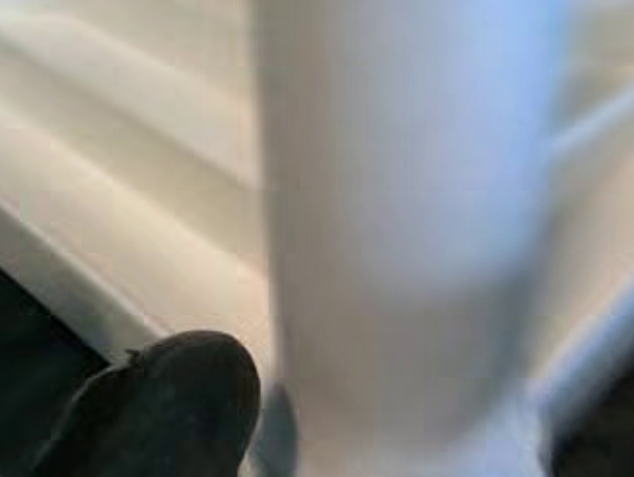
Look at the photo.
depth to point x=440, y=273: 8.4 centimetres
point x=500, y=41 camera depth: 7.3 centimetres
farther target (point x=325, y=433, point x=107, y=425): point x=325, y=433
